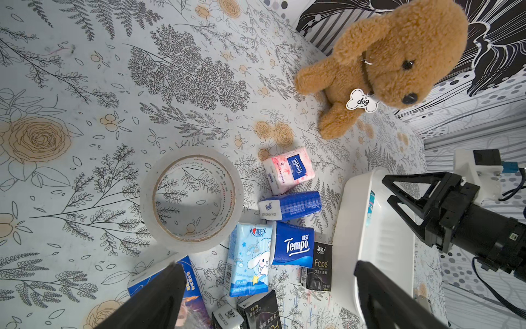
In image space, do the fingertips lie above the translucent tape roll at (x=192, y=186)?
No.
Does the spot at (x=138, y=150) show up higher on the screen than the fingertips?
Yes.
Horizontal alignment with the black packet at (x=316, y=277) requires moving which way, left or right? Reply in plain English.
From what I can see, right.
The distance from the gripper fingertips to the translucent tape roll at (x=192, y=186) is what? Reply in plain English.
About 0.160m straight-line.
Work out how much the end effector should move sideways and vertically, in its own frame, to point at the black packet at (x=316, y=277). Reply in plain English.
Shift 0.074m right and 0.170m down.
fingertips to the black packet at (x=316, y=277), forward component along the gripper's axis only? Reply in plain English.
Approximately 0.111m.
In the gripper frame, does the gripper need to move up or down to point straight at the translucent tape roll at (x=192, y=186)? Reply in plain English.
It's down in the gripper's frame.
